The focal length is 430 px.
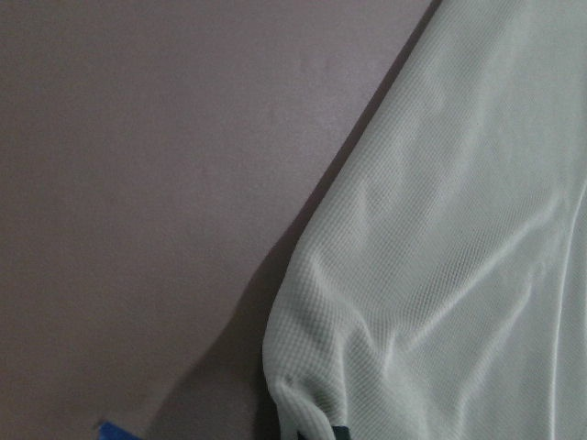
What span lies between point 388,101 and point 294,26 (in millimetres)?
61

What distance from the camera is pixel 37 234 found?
0.129m

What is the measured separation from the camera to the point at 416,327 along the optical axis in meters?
0.221

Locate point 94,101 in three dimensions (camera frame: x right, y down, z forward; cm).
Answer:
(-6.5, -3.9, 13.8)

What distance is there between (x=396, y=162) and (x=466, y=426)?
0.158 metres

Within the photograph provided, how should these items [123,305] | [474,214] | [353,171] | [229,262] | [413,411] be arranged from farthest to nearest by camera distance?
[474,214], [413,411], [353,171], [229,262], [123,305]

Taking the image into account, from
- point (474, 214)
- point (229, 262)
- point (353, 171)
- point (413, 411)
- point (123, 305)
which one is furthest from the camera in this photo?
point (474, 214)

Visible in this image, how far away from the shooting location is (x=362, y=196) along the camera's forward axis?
0.201m

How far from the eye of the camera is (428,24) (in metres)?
0.231

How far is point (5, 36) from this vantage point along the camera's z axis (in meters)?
0.125

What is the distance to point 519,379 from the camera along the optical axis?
27.8 centimetres

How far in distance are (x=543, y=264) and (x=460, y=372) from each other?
0.109 metres

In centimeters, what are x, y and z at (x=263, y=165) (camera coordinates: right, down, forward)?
(-1.2, -2.3, 17.3)

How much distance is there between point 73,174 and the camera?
0.135 m

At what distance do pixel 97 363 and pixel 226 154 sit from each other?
0.280 feet

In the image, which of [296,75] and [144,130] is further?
[296,75]

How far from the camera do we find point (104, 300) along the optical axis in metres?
0.139

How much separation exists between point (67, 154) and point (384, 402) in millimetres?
176

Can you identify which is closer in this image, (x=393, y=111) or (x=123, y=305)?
(x=123, y=305)

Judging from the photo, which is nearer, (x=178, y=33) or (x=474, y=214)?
(x=178, y=33)

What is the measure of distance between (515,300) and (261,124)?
20.6 centimetres

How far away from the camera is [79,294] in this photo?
0.135 metres

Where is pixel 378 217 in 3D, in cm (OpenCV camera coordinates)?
(4.1, -0.2, 20.7)
